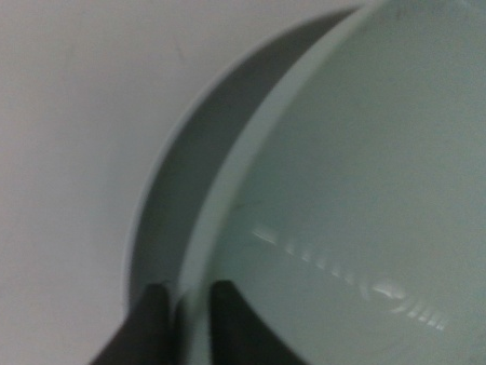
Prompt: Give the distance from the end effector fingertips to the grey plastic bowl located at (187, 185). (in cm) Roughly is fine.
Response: About 6 cm

